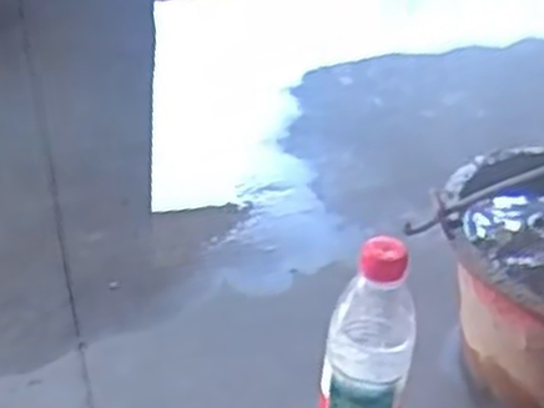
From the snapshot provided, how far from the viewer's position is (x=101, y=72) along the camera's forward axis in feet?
4.556

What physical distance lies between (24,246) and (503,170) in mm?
496

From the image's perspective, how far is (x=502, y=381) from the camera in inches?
34.19

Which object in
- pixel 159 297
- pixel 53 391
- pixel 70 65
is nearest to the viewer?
pixel 53 391

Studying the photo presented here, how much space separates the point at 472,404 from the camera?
0.894 m

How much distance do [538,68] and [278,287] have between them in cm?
65.5

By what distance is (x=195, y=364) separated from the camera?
91.3cm

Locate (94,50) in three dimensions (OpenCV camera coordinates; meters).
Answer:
(-0.265, -0.229, 1.433)

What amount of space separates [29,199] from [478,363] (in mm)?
527

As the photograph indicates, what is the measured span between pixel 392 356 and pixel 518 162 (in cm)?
30.5

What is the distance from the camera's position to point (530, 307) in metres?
0.771

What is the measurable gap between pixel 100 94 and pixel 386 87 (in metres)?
0.405

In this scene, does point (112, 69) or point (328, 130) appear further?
point (112, 69)

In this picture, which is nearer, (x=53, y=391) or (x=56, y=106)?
(x=53, y=391)

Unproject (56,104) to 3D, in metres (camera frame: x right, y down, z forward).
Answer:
(-0.290, -0.135, 1.294)

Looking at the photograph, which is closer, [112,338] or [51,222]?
[112,338]

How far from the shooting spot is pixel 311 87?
53.89 inches

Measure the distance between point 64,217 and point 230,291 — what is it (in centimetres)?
22.0

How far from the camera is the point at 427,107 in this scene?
1360 mm

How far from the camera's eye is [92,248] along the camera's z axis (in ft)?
3.407

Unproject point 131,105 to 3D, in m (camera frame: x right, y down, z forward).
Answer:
(-0.198, -0.139, 1.358)

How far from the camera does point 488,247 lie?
0.845m

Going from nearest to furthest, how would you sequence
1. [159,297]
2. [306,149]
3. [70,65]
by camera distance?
1. [159,297]
2. [306,149]
3. [70,65]
